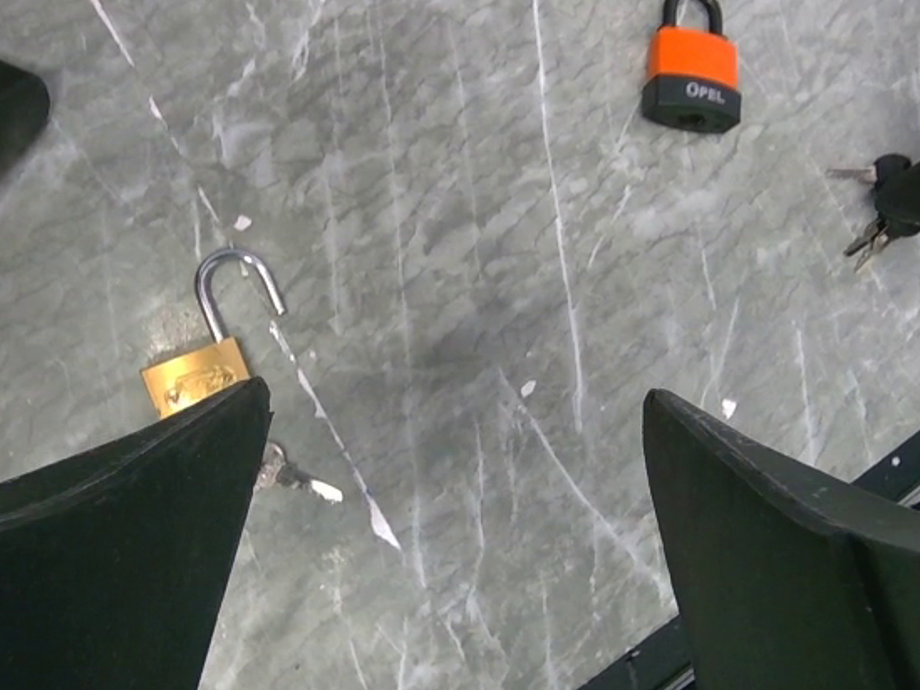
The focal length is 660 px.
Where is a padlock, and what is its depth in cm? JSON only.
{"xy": [692, 67], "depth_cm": 30.5}
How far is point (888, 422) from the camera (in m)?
0.354
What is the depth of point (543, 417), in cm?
30.2
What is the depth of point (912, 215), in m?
0.323
